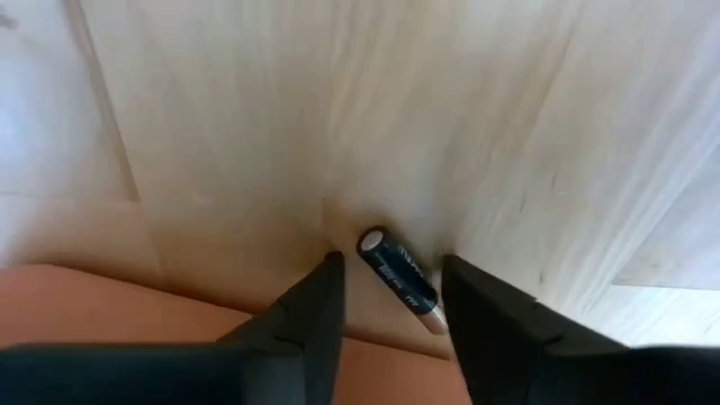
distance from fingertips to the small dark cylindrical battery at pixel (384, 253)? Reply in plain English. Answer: Approximately 0.024 m.
